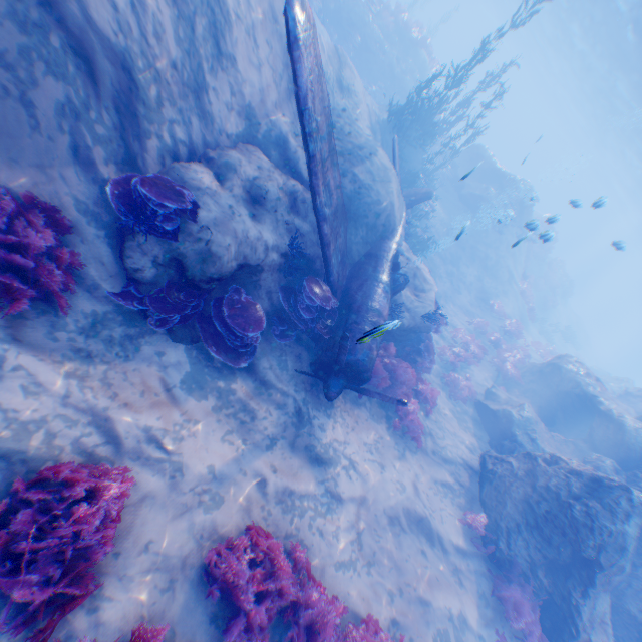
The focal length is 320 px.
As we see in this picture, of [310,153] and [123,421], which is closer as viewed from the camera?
[123,421]

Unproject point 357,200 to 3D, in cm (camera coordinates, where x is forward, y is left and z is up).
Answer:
(988, -113, 372)

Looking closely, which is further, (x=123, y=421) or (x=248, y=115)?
(x=248, y=115)

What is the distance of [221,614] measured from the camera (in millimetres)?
4332

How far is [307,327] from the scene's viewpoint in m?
7.64

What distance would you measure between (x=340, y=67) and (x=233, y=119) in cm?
681

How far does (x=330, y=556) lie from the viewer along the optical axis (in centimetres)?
603

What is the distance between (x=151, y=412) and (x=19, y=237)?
117 inches

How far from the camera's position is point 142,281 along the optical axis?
219 inches

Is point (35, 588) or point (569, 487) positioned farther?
point (569, 487)

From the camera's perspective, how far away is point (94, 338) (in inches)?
191

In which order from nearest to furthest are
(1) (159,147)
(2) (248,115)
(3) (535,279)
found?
(1) (159,147), (2) (248,115), (3) (535,279)

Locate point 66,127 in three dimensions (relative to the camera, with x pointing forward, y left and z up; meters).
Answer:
(4.52, 3.58, 2.72)

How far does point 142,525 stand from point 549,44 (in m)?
53.0

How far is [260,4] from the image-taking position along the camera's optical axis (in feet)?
23.3

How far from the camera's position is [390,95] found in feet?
79.4

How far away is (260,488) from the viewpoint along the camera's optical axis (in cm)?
578

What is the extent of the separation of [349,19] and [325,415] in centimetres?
2526

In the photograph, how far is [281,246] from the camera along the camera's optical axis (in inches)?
281

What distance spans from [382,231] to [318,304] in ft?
15.4

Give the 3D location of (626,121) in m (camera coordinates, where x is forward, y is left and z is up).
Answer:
(28.44, -27.06, 17.64)

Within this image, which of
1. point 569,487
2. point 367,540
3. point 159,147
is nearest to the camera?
point 159,147

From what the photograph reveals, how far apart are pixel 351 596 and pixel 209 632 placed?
2.83m
